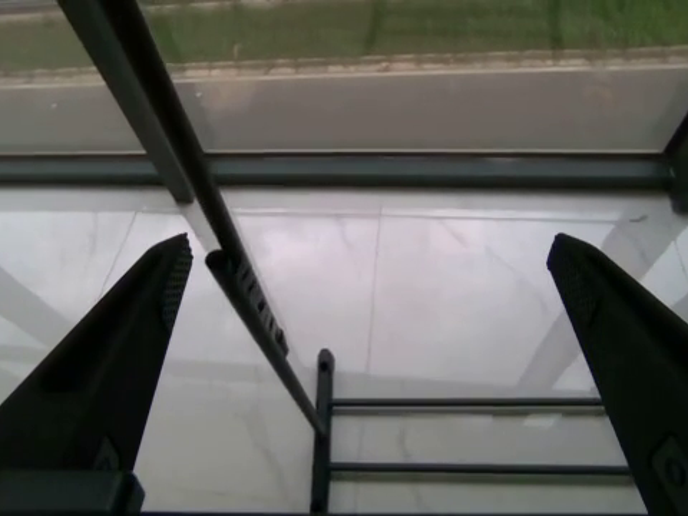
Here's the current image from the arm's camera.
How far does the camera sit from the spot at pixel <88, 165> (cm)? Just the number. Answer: 139.8
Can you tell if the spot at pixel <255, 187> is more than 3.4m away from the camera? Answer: No.
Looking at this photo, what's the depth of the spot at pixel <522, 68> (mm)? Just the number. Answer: 1106
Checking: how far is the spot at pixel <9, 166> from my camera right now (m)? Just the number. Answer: 1.415
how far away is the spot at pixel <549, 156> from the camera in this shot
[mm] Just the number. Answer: 1293
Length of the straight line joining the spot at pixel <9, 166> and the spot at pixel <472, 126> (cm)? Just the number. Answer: 139.8
